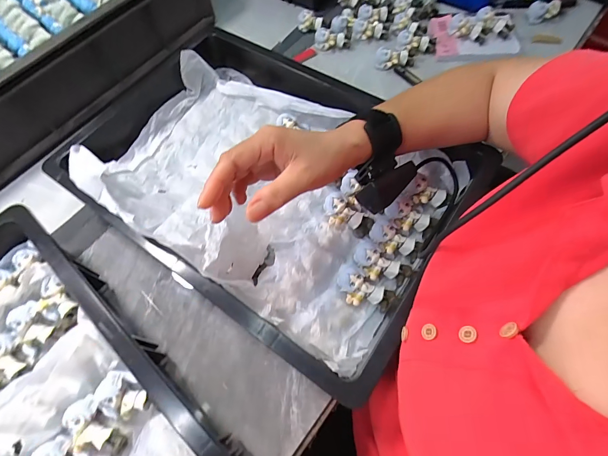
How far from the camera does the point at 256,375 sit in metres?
0.370

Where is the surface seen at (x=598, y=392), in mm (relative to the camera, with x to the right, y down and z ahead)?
(146, 81, 165)

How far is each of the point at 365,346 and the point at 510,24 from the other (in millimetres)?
508

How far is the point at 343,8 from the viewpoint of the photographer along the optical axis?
20.84 inches

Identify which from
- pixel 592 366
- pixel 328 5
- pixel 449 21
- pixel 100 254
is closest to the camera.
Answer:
pixel 592 366

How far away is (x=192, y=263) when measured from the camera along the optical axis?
1.043 feet

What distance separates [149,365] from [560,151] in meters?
0.343

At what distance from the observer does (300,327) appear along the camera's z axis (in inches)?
14.10

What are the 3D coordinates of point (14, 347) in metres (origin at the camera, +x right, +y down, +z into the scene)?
(-0.307, 0.127, 0.354)

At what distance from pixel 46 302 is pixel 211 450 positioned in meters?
0.242

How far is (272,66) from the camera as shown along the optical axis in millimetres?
474

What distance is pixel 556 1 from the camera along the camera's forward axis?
19.05 inches

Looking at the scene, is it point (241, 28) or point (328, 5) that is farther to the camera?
point (241, 28)

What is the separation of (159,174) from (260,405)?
31.1 cm

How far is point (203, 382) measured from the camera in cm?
36.6

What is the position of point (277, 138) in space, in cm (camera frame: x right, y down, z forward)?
(-2.2, -7.4, 27.6)

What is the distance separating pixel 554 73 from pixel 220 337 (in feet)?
1.318

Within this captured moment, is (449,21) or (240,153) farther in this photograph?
(449,21)

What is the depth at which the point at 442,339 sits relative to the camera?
0.231 metres

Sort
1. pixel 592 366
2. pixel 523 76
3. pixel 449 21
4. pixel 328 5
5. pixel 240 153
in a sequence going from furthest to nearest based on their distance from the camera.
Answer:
pixel 328 5
pixel 449 21
pixel 523 76
pixel 240 153
pixel 592 366

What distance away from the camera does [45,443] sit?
305 mm

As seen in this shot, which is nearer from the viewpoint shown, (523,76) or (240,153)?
(240,153)

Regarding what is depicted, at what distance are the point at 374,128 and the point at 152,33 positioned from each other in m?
0.450
